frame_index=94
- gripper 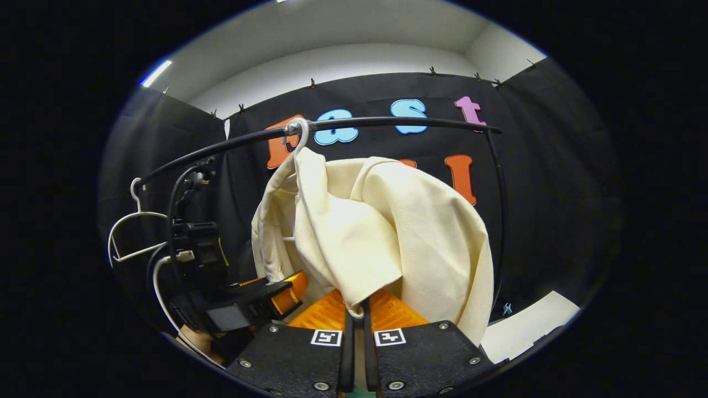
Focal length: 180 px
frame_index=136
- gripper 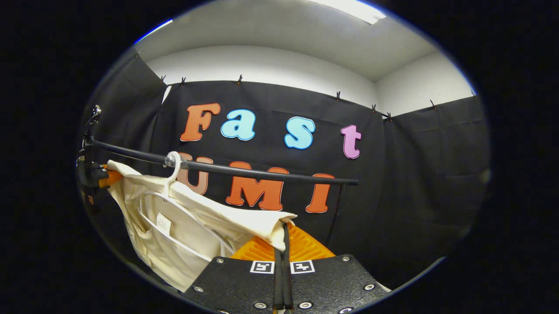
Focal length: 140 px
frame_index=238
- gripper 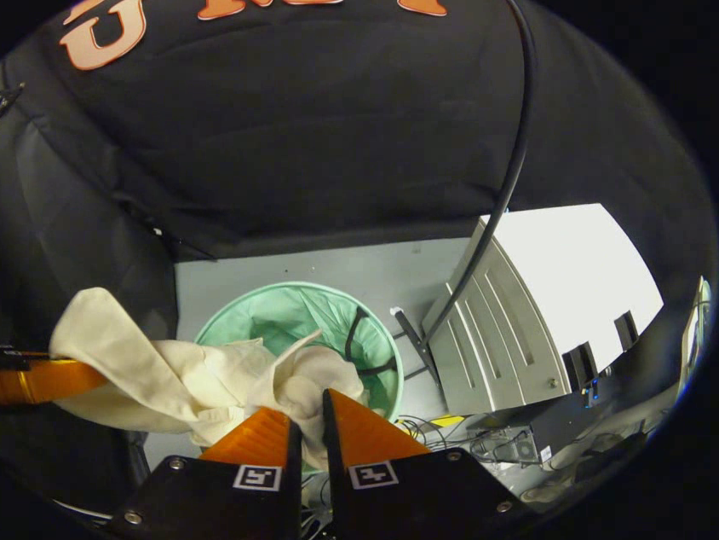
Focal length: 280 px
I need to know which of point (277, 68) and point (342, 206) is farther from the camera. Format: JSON {"answer": "point (342, 206)"}
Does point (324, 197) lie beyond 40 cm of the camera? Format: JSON {"answer": true}
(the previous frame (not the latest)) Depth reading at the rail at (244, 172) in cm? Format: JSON {"answer_cm": 26.4}
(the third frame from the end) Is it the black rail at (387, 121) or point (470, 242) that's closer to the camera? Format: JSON {"answer": "point (470, 242)"}
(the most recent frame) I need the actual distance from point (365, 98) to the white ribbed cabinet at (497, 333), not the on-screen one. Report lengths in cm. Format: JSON {"answer_cm": 69.8}
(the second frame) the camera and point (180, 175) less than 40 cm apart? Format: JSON {"answer": false}
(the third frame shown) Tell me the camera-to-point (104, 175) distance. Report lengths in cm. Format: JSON {"answer_cm": 53.7}
